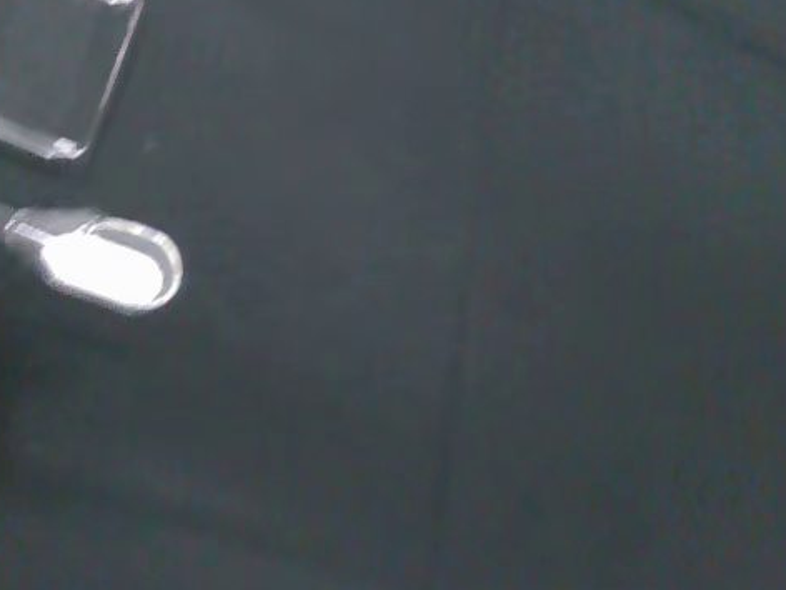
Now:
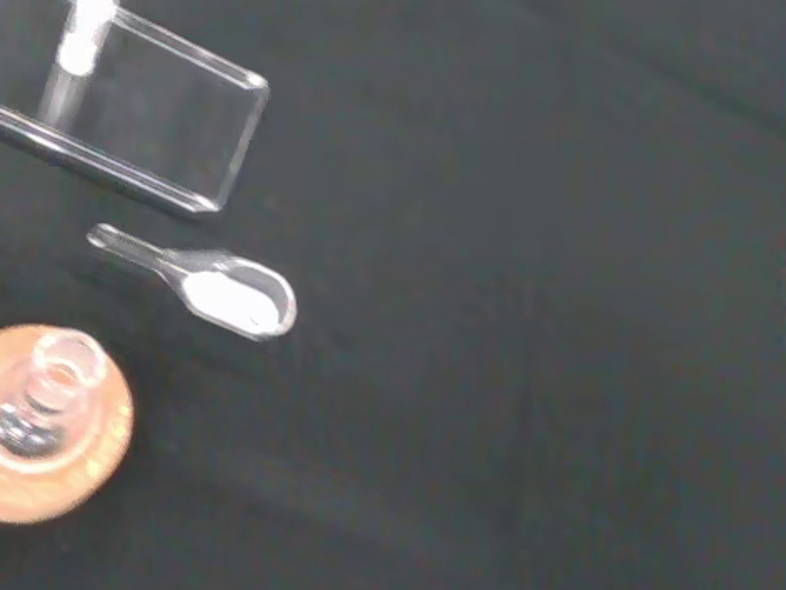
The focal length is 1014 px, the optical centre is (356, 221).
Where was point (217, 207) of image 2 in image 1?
[80, 151]
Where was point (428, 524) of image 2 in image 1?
[340, 507]
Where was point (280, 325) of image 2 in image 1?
[163, 296]
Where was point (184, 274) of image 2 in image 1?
[40, 241]
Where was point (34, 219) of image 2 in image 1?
out of view
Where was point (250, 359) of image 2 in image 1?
[126, 334]
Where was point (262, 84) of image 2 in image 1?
out of view
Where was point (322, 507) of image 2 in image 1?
[215, 500]
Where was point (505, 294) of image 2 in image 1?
[426, 235]
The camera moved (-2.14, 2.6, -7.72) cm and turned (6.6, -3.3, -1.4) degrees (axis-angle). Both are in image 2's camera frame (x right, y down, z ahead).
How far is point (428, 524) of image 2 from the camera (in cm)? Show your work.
Same point in image 1: (340, 507)
Lens distortion: small
Without the rotation = (340, 507) rotated by (-6.6, 3.3, 1.4) degrees = (390, 638)
Shift in y = 638 − 524 = 114 px
Pixels from centre = 638 − 221 = 417 px
Depth = (focal length × move down − pixels from centre × move ahead) ÷ shift = (1014 × 2.6 − 417 × (-7.72)) ÷ 114 = (2636.4 − (-3219.24)) ÷ 114 = 5855.64 ÷ 114 = 51.4 cm
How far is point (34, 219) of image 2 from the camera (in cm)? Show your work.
Same point in image 1: out of view, so can't triangulate
Depth by eye ≈ 48.7 cm
